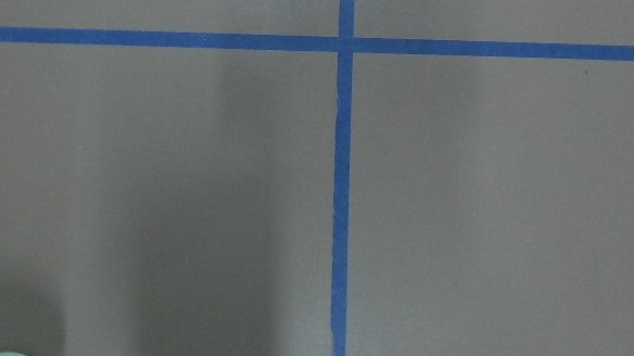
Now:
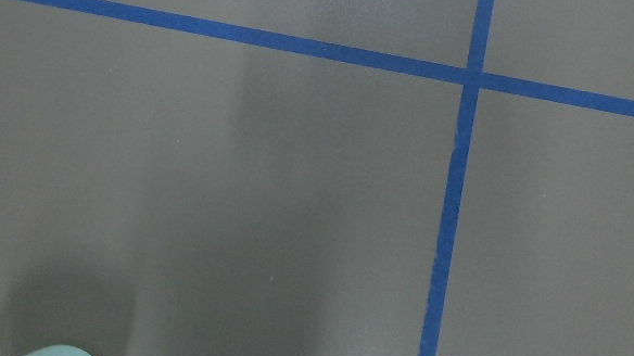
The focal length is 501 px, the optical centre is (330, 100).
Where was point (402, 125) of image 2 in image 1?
[286, 98]
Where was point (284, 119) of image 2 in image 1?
[177, 111]
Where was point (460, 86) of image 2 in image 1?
[335, 54]
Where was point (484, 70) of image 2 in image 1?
[355, 35]
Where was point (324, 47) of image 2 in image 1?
[203, 37]
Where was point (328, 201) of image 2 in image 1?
[228, 179]
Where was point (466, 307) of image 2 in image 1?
[368, 254]
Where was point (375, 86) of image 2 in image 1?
[256, 66]
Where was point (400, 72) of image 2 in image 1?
[278, 49]
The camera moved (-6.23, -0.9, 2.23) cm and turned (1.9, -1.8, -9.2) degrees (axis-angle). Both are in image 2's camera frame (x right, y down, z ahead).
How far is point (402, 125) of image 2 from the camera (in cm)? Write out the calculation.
In image 1: (286, 98)
Lens distortion: small
Corrected for the turn = (286, 98) rotated by (-1.9, 1.8, 9.2) degrees = (301, 109)
Parallax in x = 301 − 402 = -101 px
Pixels from centre = 301 − 330 = -29 px
Depth = (focal length × move right − pixels from centre × move ahead) / parallax = (501 × (-6.23) − (-29) × 2.23) / (-101) = (-3121.23 − (-64.67)) / (-101) = -3056.56 / (-101) = 30.3 cm
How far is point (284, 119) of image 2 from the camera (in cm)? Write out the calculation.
In image 1: (177, 111)
Lens distortion: small
Corrected for the turn = (177, 111) rotated by (-1.9, 1.8, 9.2) degrees = (193, 104)
Parallax in x = 193 − 284 = -91 px
Pixels from centre = 193 − 330 = -137 px
Depth = (focal length × move right − pixels from centre × move ahead) / parallax = (501 × (-6.23) − (-137) × 2.23) / (-91) = (-3121.23 − (-305.51)) / (-91) = -2815.72 / (-91) = 30.9 cm
